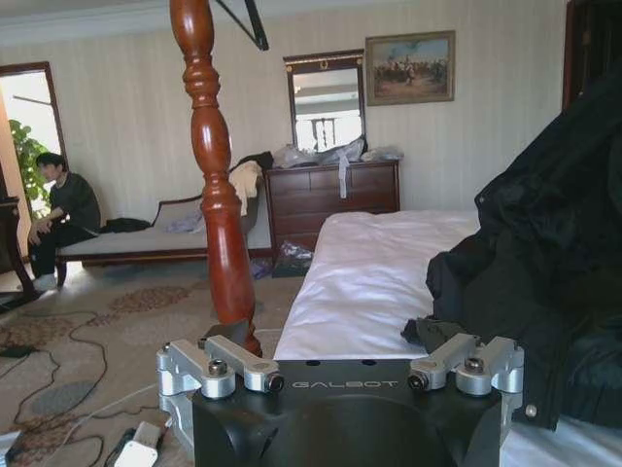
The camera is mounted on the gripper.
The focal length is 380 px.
Query: I'm checking: the point at column 59, row 238 further than 500 centimeters from the camera?
Result: No.
Query: I'm checking: the point at column 441, row 109 further than 500 centimeters from the camera?
Result: No.
Query: I'm checking: the point at column 48, row 174 further than 600 centimeters from the camera?
Result: No.
